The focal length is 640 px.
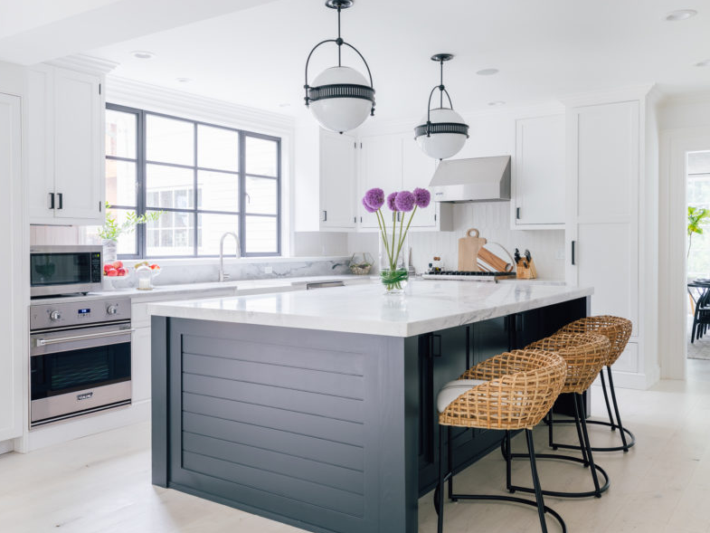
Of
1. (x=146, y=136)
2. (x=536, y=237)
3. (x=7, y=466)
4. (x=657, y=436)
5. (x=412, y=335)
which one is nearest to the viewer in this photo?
(x=412, y=335)

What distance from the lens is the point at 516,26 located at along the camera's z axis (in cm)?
384

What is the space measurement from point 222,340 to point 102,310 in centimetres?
150

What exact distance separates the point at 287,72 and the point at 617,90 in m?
2.77

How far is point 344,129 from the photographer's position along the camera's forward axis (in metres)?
3.15

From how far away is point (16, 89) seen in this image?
357 cm

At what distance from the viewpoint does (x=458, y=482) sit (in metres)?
3.21

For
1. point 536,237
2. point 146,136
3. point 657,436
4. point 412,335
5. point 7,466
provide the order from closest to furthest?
point 412,335, point 7,466, point 657,436, point 146,136, point 536,237

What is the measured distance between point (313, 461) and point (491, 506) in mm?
885

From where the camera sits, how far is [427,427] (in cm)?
284

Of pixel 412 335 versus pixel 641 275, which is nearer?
pixel 412 335

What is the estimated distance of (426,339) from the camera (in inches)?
108

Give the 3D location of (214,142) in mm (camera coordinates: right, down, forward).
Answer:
(-1308, -1155, 5881)

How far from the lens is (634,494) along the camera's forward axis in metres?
3.08

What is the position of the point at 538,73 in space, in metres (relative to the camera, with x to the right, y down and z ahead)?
(1.40, -1.47, 4.92)

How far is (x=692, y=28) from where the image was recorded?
3939 mm

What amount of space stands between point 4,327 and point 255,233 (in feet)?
10.0

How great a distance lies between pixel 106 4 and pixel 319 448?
2122 mm

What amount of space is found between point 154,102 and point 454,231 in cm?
331

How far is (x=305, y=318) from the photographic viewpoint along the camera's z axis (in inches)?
97.8

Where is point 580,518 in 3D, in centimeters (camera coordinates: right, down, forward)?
(96, 107, 279)

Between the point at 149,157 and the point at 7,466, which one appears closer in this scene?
the point at 7,466

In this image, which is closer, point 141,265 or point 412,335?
point 412,335
